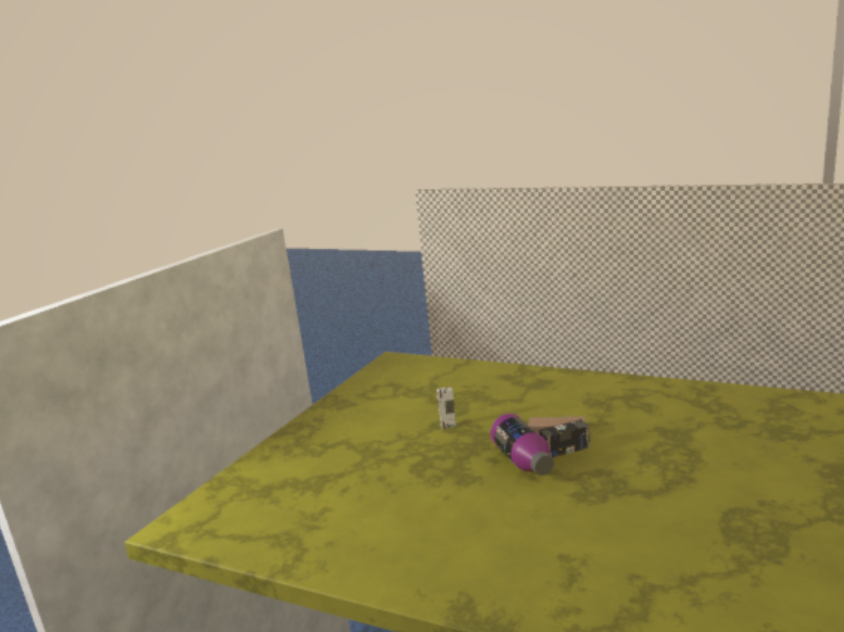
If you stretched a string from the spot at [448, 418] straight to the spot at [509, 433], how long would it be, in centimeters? 16.0
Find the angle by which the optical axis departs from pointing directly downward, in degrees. 72
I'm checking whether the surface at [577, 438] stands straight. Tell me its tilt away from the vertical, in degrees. 0
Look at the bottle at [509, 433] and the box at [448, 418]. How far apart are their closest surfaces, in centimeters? 10.4
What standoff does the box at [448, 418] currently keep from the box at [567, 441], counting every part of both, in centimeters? 16.4
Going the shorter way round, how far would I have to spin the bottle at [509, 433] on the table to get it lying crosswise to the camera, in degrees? 71
